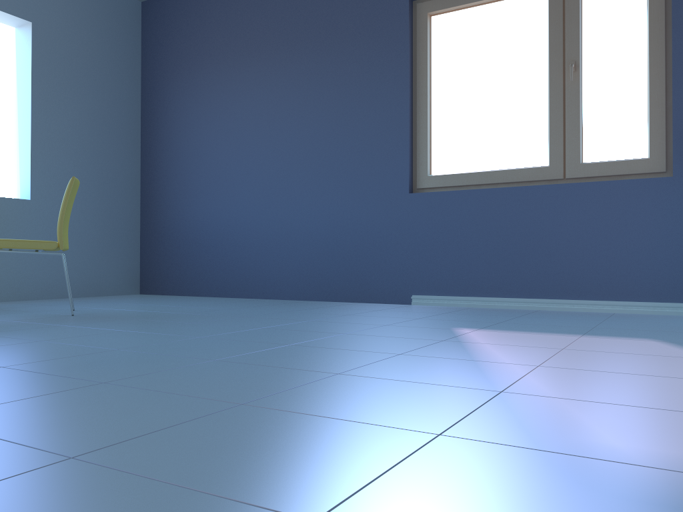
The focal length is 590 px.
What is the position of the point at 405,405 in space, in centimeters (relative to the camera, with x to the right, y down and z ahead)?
(12, 28, 110)

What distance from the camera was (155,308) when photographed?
11.4 feet

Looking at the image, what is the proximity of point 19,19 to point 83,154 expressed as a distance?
1.01m

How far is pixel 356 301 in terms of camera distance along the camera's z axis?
3.97 meters

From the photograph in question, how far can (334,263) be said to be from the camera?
13.3 ft

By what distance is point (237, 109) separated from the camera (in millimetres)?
4508

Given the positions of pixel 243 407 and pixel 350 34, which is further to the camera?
pixel 350 34

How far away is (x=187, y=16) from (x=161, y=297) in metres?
2.27

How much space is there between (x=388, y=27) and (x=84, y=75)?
7.88ft

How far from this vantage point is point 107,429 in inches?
36.8

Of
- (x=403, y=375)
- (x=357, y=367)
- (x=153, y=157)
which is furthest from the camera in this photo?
(x=153, y=157)

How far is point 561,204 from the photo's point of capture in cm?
332

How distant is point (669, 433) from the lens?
2.99 ft

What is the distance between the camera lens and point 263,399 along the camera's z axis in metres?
1.14

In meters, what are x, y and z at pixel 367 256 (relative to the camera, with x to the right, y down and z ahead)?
(0.18, 0.00, 3.93)

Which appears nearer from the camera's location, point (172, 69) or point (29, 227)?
point (29, 227)

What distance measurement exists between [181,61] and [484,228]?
2.89 meters

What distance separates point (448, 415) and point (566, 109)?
280 centimetres

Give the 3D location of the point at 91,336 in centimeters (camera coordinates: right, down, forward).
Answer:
(-90, 29, 213)

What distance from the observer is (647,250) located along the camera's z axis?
310 cm

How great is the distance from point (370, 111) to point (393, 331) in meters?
2.07

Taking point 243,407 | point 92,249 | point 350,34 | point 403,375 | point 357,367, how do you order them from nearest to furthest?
point 243,407, point 403,375, point 357,367, point 350,34, point 92,249

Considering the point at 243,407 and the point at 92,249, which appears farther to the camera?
the point at 92,249
